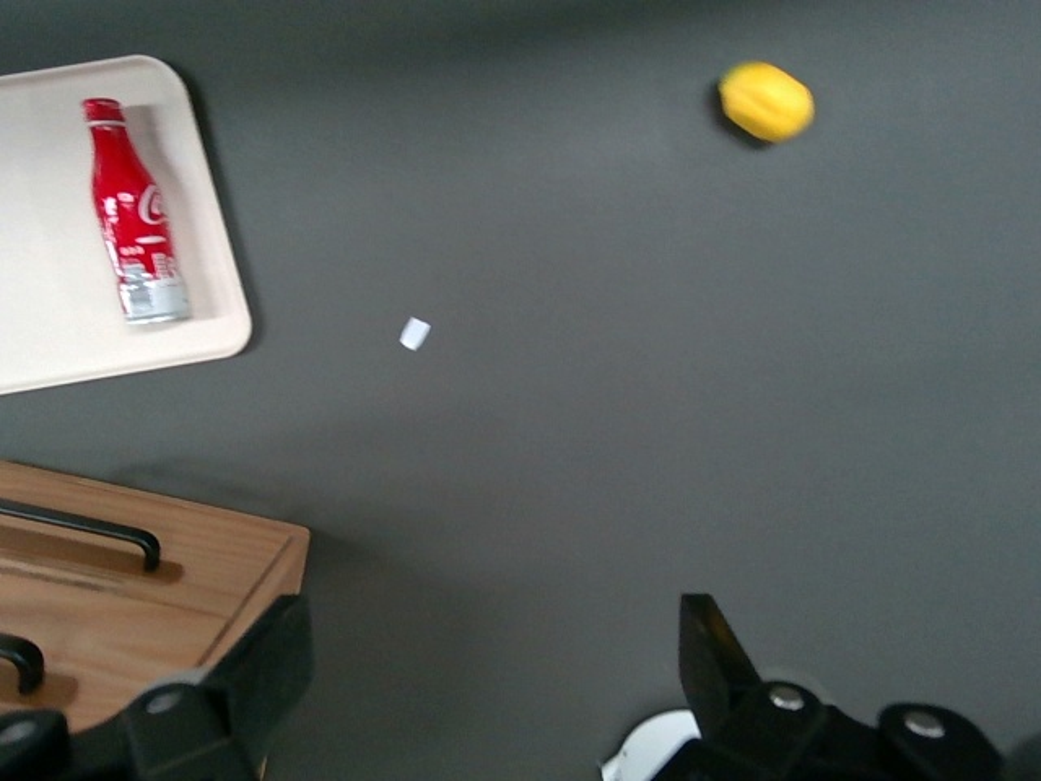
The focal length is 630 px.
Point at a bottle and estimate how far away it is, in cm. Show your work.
Pixel: (127, 202)
Edge pixels: (100, 99), (159, 320)
Size in the image = sqrt((159 - 100)**2 + (320 - 99)**2) = 229 px
Real size ~ 19.6 cm
Distance = focal length * real size / size in the image = 630 * 19.6 / 229 = 53.9 cm
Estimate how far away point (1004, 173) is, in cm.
61.1
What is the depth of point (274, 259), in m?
0.599
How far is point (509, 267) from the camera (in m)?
0.610
